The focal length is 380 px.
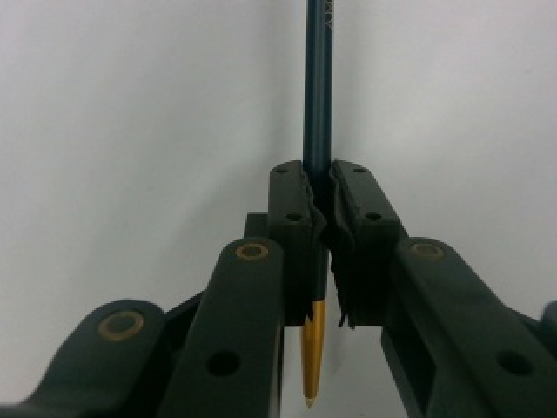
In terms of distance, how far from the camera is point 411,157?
118 mm

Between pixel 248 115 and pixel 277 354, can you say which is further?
pixel 248 115

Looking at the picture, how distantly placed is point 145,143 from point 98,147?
0.049ft

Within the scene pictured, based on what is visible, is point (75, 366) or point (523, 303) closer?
point (75, 366)

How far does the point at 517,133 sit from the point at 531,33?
1.15 inches

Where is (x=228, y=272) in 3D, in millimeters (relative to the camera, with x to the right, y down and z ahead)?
(-9, 12, 69)

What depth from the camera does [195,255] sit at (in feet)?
0.413

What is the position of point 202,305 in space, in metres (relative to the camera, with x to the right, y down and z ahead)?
(-0.012, 0.016, 0.061)

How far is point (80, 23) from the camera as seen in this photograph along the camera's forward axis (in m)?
0.113

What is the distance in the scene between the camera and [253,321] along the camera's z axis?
0.058 meters

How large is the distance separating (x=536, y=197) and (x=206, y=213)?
0.352 feet

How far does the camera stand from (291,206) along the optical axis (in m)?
0.084

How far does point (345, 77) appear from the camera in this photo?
0.373 feet

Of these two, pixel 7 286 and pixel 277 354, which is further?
pixel 7 286

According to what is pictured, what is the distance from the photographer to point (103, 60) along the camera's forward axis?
115mm

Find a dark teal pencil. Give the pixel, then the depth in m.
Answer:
(317, 86), 0.090 m

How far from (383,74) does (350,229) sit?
5.7 centimetres

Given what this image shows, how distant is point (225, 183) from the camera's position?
0.398ft
